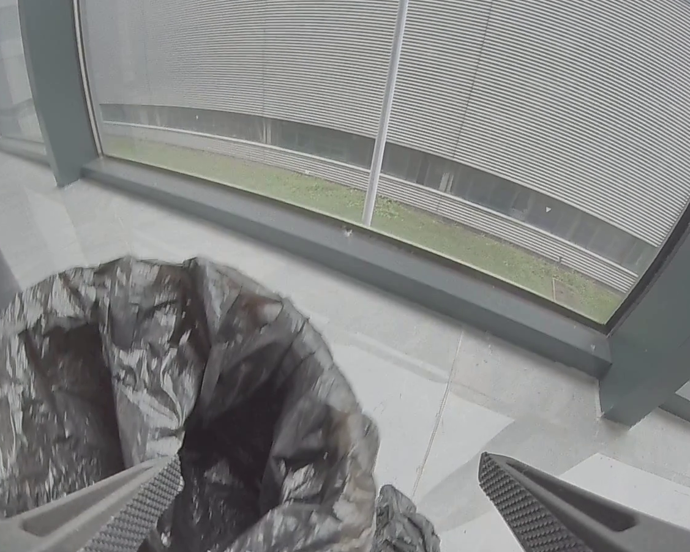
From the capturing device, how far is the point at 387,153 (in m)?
0.51

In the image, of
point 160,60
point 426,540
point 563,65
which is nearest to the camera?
point 426,540

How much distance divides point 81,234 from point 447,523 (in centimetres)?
84.4

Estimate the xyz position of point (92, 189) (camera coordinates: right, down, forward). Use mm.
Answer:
(-705, -258, 729)

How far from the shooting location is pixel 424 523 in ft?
0.77

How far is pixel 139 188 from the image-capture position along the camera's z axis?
688 mm

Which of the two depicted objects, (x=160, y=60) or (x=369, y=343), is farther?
(x=160, y=60)

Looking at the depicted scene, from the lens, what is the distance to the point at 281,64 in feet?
1.61

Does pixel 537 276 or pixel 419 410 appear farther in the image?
pixel 537 276

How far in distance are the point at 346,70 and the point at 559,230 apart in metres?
0.41

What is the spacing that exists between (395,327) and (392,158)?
273 mm

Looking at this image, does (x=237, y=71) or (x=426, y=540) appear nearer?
(x=426, y=540)

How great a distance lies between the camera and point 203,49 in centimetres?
52.2

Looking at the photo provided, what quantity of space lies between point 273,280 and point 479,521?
0.46m

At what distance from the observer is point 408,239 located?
0.57 m

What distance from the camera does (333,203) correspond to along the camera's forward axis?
599 mm

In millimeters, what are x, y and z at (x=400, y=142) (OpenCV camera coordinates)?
(89, -213, 490)

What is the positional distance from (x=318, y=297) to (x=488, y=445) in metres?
0.33

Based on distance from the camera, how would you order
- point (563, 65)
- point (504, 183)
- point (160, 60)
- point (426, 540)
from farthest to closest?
1. point (160, 60)
2. point (504, 183)
3. point (563, 65)
4. point (426, 540)

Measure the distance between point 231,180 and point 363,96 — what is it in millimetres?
346

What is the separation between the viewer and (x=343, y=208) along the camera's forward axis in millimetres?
595

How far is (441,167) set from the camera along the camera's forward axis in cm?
48.4

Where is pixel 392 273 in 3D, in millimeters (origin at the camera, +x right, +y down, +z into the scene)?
(78, -5, 522)
